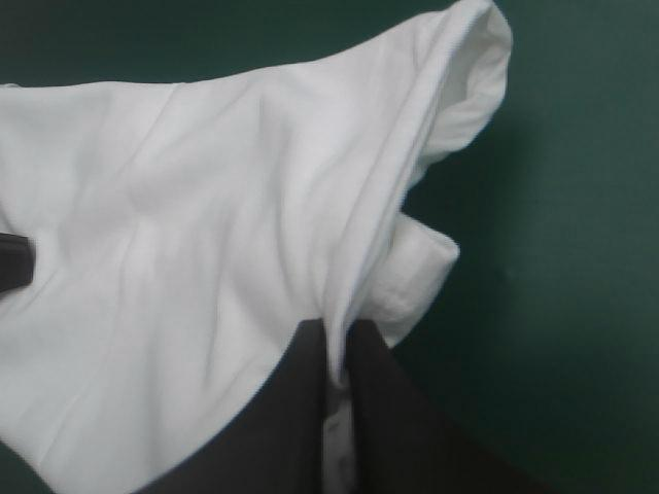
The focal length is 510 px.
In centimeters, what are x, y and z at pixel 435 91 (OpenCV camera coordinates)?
(2.7, -3.4, 13.2)

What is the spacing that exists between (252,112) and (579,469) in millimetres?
167

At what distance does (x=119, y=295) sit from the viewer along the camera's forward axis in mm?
232

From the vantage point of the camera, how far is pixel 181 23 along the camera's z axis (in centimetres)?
26.8

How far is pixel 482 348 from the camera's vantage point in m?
0.17

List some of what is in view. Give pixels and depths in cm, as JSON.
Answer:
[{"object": "T-shirt", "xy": [184, 205], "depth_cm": 22.2}]

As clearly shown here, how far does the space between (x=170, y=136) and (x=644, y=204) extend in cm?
18.8

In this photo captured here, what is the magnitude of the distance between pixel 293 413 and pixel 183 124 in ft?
0.59

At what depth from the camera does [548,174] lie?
173 mm

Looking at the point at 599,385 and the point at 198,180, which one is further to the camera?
the point at 198,180

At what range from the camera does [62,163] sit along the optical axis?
0.27 metres

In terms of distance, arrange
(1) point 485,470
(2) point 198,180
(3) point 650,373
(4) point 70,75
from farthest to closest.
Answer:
(4) point 70,75, (2) point 198,180, (3) point 650,373, (1) point 485,470

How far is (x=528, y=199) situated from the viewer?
0.17m

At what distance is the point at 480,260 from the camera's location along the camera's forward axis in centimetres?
17.6

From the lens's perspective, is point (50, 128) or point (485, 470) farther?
point (50, 128)

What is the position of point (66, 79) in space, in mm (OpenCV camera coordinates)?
(-154, -84, 301)

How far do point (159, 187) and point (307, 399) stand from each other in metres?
0.17

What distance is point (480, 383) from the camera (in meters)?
0.17
